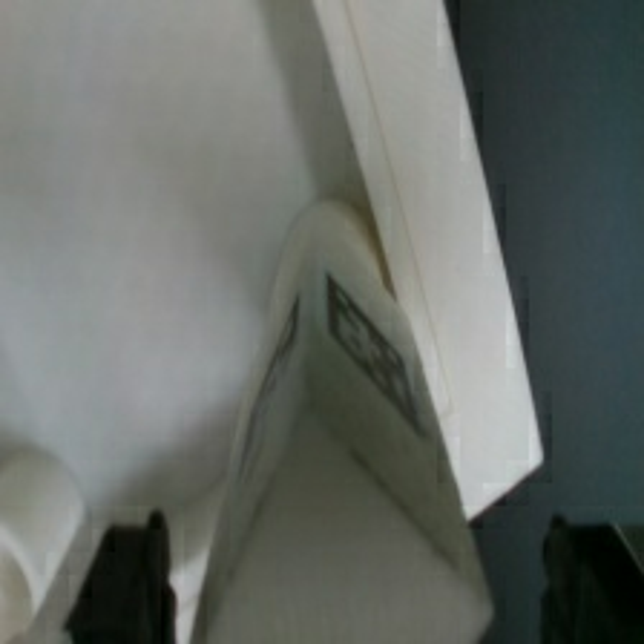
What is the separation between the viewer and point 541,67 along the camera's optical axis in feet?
0.452

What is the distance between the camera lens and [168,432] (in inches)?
6.13

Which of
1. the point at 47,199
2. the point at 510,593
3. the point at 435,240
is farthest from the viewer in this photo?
the point at 510,593

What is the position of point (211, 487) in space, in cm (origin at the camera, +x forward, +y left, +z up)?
(15.8, 4.0, -3.3)

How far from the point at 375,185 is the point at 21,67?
0.108 m

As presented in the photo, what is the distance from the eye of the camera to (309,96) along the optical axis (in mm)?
136

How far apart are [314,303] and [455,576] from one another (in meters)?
0.034

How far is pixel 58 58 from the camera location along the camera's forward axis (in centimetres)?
13.6

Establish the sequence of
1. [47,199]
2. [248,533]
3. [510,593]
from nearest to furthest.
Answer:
[248,533] → [47,199] → [510,593]

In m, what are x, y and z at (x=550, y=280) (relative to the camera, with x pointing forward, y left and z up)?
(0.149, -0.073, 0.007)

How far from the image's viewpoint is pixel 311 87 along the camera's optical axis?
135mm

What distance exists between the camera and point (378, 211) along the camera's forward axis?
116 mm

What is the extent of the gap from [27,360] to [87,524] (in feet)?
0.123

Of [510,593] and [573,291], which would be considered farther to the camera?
[510,593]

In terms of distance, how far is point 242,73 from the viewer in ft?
0.444

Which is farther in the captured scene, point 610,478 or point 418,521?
point 610,478

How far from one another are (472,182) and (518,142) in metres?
0.037

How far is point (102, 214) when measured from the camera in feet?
0.470

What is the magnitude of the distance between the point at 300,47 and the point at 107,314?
79 mm

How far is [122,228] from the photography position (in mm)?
144

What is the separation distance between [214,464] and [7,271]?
0.075 meters

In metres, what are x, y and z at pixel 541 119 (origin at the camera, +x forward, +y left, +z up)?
(0.140, -0.066, 0.034)

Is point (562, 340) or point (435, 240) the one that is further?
point (562, 340)
